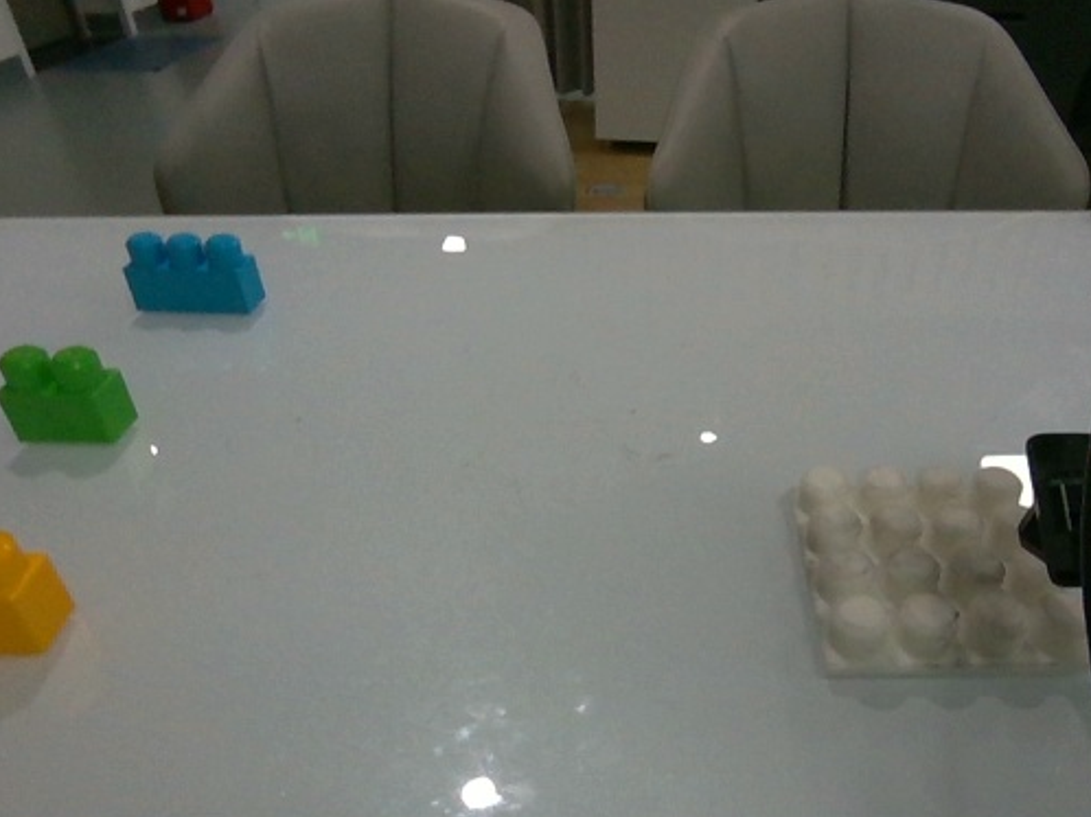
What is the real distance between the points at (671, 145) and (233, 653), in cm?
72.3
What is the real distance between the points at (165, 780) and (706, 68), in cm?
87.5
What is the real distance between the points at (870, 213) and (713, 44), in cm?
27.5
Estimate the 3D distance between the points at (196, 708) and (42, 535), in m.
0.193
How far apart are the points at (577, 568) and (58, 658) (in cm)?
25.0
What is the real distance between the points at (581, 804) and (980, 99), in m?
0.910
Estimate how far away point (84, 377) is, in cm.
52.1
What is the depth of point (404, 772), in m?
0.361
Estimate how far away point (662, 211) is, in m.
0.907
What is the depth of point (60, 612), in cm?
43.4
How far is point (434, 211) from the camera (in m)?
0.984
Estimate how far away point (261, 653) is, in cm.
41.8
